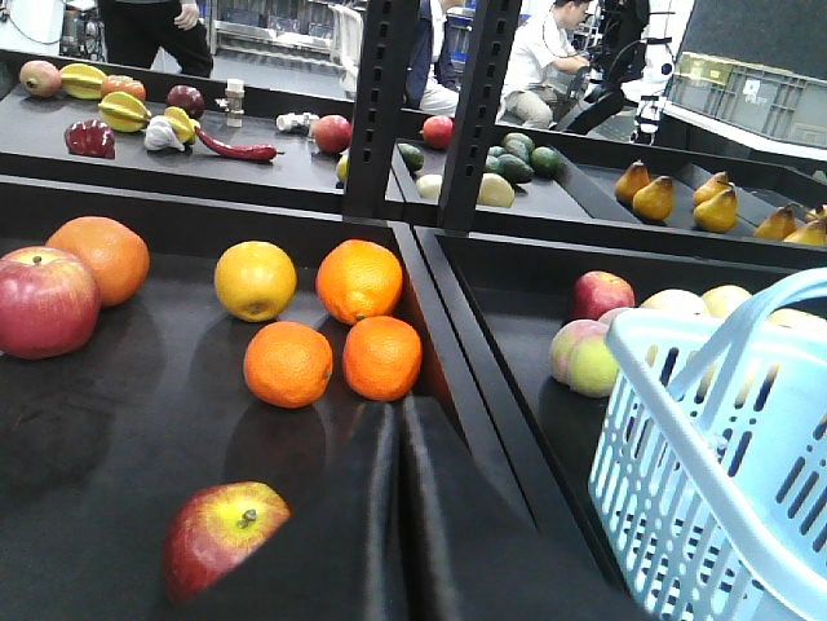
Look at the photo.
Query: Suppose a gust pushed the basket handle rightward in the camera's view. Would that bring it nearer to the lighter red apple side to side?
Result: No.
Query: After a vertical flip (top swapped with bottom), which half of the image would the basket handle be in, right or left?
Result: Right.
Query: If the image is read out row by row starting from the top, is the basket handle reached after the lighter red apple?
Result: No.
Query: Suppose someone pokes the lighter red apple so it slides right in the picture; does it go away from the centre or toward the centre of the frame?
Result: Toward the centre.
